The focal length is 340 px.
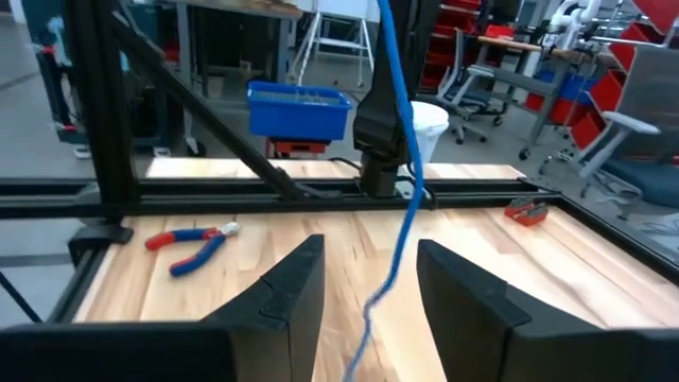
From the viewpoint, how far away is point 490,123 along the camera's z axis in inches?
159.41

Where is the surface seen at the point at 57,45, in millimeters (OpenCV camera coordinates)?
(-1420, -741, 1704)

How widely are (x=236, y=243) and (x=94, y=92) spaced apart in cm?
22.1

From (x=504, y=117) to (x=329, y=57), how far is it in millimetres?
2557

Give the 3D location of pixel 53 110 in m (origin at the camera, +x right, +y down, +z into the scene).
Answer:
(-1.623, -0.463, 1.917)

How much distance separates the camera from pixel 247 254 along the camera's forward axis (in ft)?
1.334

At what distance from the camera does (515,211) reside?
22.57 inches

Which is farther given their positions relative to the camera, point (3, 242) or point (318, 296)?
point (3, 242)

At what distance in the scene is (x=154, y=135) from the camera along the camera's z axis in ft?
7.033

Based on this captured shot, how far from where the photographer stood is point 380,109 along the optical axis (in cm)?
46.2

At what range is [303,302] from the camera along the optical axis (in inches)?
2.76

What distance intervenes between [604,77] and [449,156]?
4.131 feet

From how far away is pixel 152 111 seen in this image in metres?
2.265

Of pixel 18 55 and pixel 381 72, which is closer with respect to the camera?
pixel 381 72

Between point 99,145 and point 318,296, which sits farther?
point 99,145

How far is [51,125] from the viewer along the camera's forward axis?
7.705 feet

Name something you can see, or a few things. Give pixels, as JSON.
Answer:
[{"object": "hanging cord", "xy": [412, 207]}]

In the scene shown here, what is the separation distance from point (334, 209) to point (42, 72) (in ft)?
7.042
